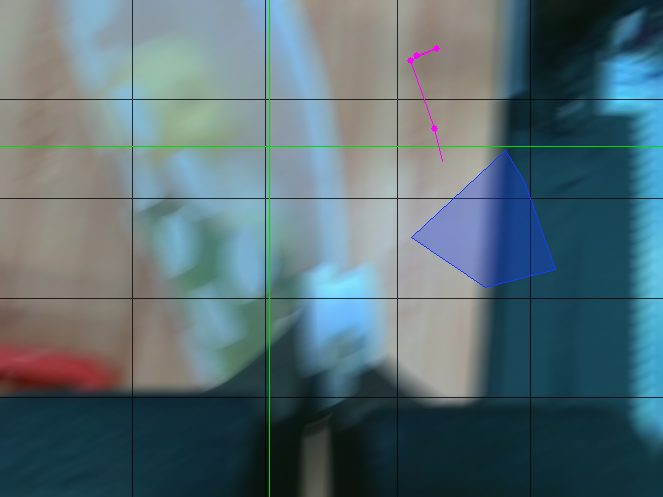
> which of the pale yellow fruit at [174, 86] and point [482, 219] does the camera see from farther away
Point [482, 219]
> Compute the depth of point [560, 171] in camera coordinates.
15.4 in
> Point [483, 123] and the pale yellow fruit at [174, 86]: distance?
11.6 in
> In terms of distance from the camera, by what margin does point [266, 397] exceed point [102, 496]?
1.8 in
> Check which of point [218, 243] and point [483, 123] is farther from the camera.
Point [483, 123]
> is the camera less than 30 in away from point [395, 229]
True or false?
True
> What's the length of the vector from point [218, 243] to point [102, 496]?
6.3 in
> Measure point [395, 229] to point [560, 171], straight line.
5.8 in
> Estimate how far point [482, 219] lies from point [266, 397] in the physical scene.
13.4 in
